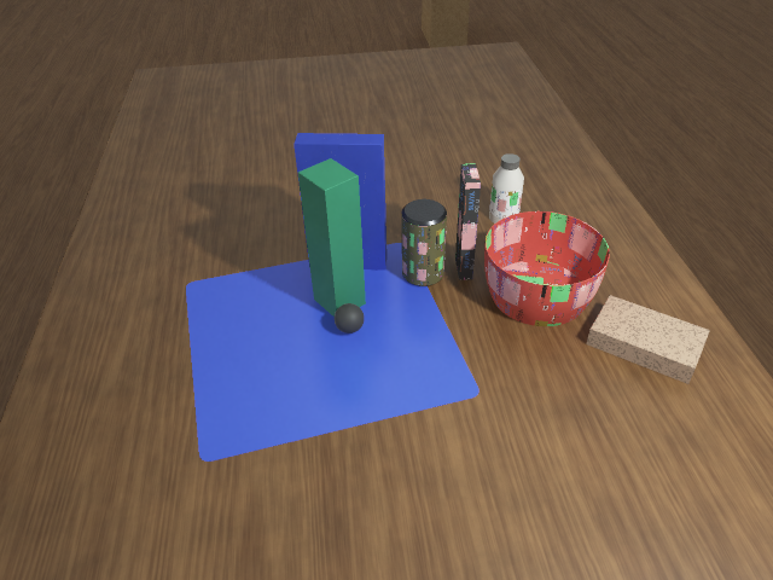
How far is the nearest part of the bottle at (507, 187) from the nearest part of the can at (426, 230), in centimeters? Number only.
15.3
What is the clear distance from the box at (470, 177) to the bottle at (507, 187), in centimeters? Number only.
11.0
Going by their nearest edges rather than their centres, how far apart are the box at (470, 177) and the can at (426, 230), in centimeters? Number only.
2.2
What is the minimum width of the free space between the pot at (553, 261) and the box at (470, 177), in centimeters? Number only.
1.5
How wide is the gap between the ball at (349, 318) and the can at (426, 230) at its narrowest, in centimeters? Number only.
10.9
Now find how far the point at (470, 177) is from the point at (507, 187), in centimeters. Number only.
17.9
